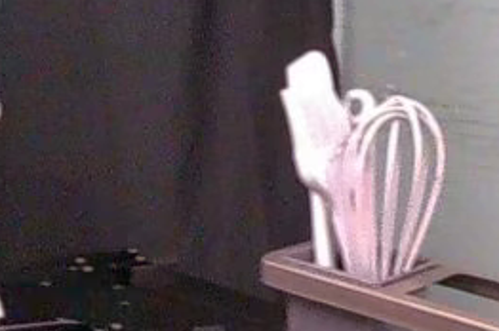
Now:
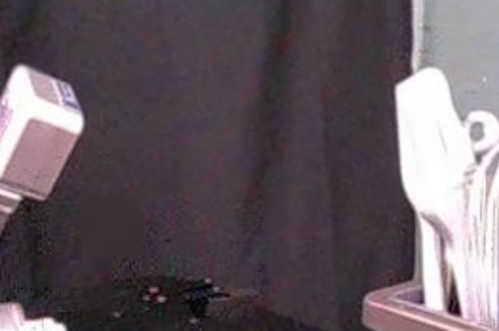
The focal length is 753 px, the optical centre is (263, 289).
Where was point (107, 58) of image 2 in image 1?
[36, 41]
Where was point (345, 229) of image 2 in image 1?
[277, 200]
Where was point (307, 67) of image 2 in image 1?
[233, 45]
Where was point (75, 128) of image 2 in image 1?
out of view
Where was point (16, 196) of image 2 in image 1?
out of view
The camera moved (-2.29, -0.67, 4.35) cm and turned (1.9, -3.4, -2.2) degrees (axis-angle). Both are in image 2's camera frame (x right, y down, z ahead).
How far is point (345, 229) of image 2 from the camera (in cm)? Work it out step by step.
In image 1: (277, 200)
Lens distortion: small
With the camera's turn undone = (277, 200) rotated by (-1.9, 3.4, 2.2) degrees = (325, 226)
Parallax in x = 325 − 345 = -20 px
Pixels from centre = 325 − 263 = 62 px
Depth = (focal length × move right − pixels from centre × move ahead) ÷ parallax = (753 × (-2.29) − 62 × 4.35) ÷ (-20) = (-1724.37 − 269.7) ÷ (-20) = -1994.07 ÷ (-20) = 99.7 cm
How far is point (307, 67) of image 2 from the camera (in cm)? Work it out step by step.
In image 1: (233, 45)
Lens distortion: small
With the camera's turn undone = (233, 45) rotated by (-1.9, 3.4, 2.2) degrees = (287, 72)
Parallax in x = 287 − 307 = -20 px
Pixels from centre = 287 − 263 = 24 px
Depth = (focal length × move right − pixels from centre × move ahead) ÷ parallax = (753 × (-2.29) − 24 × 4.35) ÷ (-20) = (-1724.37 − 104.4) ÷ (-20) = -1828.77 ÷ (-20) = 91.4 cm
